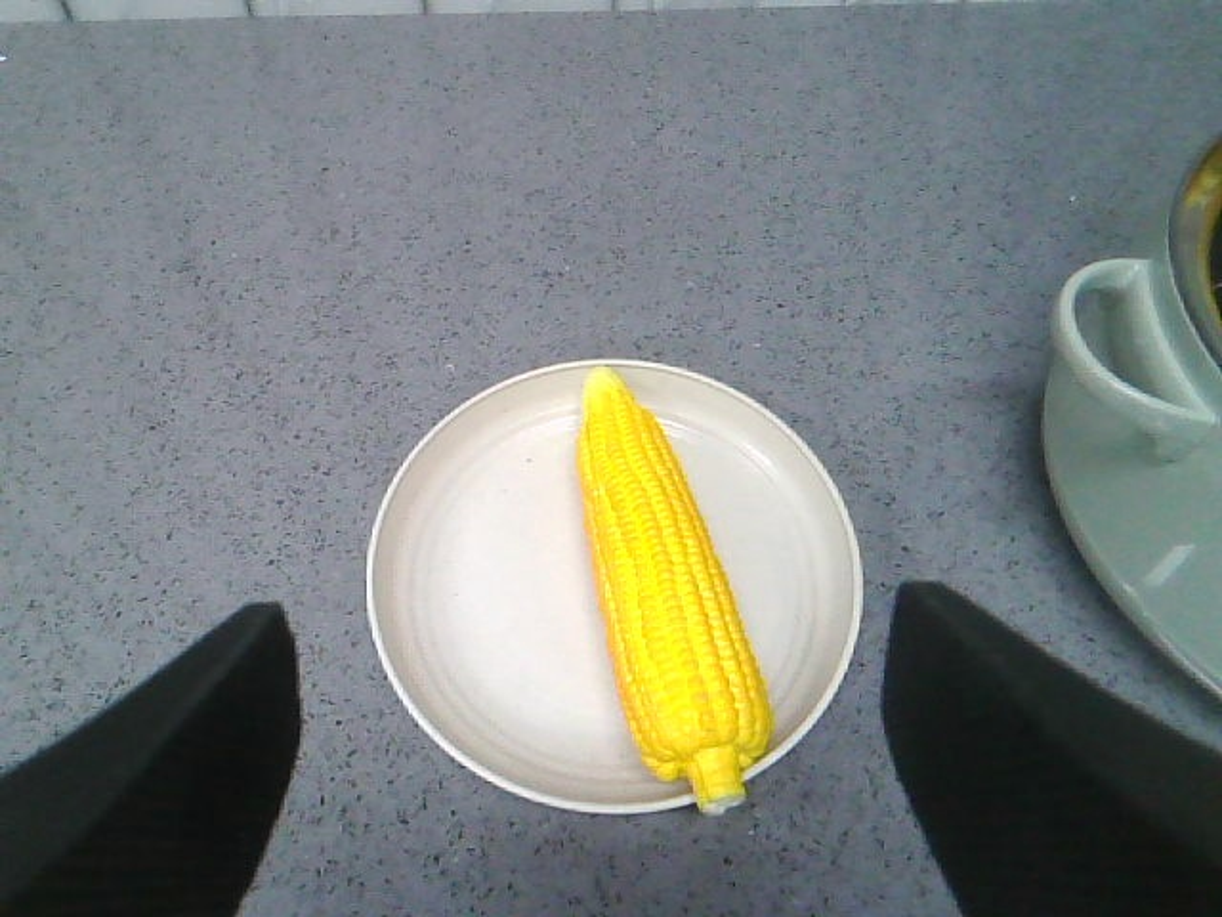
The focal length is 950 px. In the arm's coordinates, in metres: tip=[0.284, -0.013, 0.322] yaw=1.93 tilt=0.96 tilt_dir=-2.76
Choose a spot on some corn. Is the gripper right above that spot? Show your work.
Corn: at (694, 696)
Going straight down, the gripper lands at: (591, 903)
Offset right in the image ≈ 0.034 m
Offset up in the image ≈ 0.054 m
Image right, in the arm's axes = (cos(yaw), sin(yaw)) = (cos(1.93), sin(1.93)) = (-0.352, 0.936)
Image up, in the arm's axes = (-sin(yaw), cos(yaw)) = (-0.936, -0.352)
Move = offset right × image right + offset up × image up = 0.034 × (-0.352, 0.936) + 0.054 × (-0.936, -0.352) = (-0.063, 0.013) m
Target = tip + move = (0.284, -0.013) + (-0.063, 0.013) = (0.221, 0.000) m
Length of the move = √((-0.063)² + 0.013²) = 0.064 m
Lined up (within 0.02 m)? 0.064 ≥ 0.02, so no
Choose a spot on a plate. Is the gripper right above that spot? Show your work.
Plate: at (485, 621)
Going straight down, the gripper lands at: (591, 903)
Offset right in the image ≈ -0.042 m
Offset up in the image ≈ 0.099 m
Image right, in the arm's axes = (cos(yaw), sin(yaw)) = (cos(1.93), sin(1.93)) = (-0.352, 0.936)
Image up, in the arm's axes = (-sin(yaw), cos(yaw)) = (-0.936, -0.352)
Move = offset right × image right + offset up × image up = -0.042 × (-0.352, 0.936) + 0.099 × (-0.936, -0.352) = (-0.078, -0.074) m
Target = tip + move = (0.284, -0.013) + (-0.078, -0.074) = (0.206, -0.087) m
Length of the move = √((-0.078)² + (-0.074)²) = 0.108 m
Lined up (within 0.02 m)? 0.108 ≥ 0.02, so no
